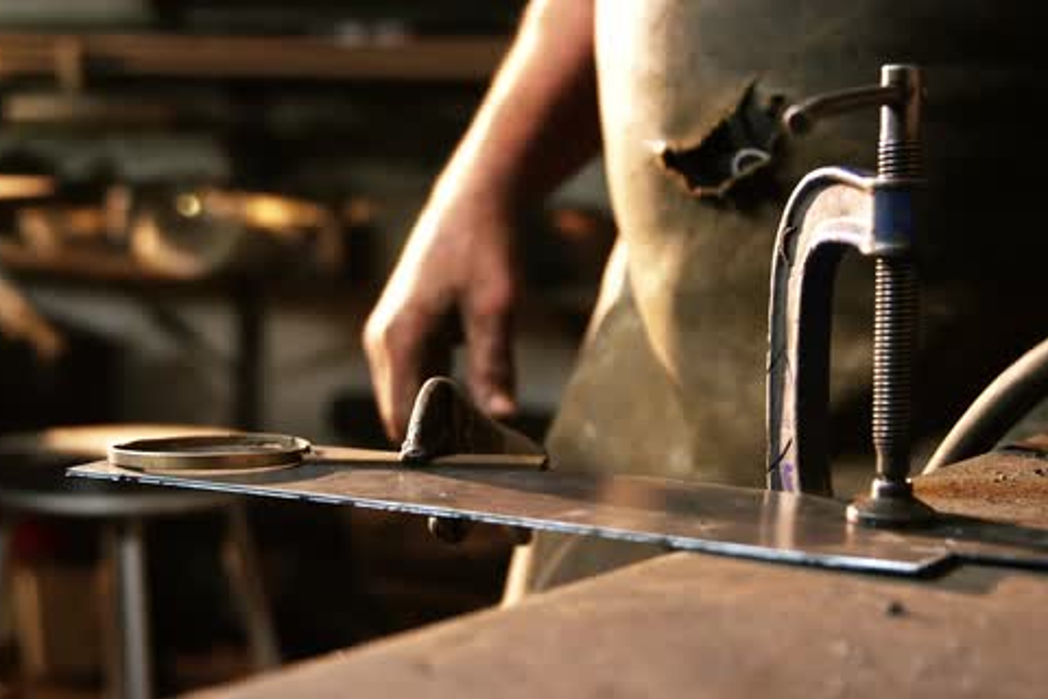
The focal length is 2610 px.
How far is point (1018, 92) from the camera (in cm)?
174.3
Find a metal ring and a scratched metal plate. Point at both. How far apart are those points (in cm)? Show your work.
Metal ring: pixel (210, 453), depth ≈ 156.7 cm
Scratched metal plate: pixel (586, 510), depth ≈ 146.9 cm
Offset across the image ≈ 22.6 cm
Depth offset = 156.7 − 146.9 = 9.8 cm
Distance = √(offset across the image² + depth offset²) = √(22.6² + 9.8²) = 24.6 cm
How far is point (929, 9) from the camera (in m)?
1.734
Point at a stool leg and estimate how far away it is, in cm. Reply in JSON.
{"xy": [134, 614], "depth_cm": 317.4}
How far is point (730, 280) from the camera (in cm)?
184.5
